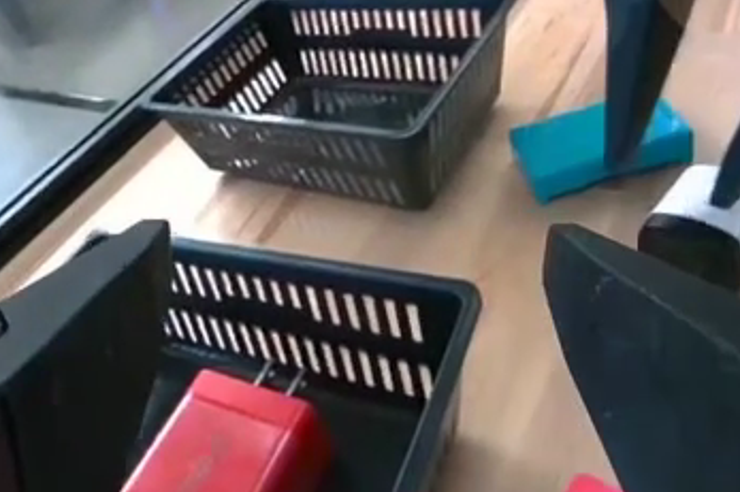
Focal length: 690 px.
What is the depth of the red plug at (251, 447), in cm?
20.8
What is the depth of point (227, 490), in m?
0.189
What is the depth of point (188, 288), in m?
0.250
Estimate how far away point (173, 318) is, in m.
0.265
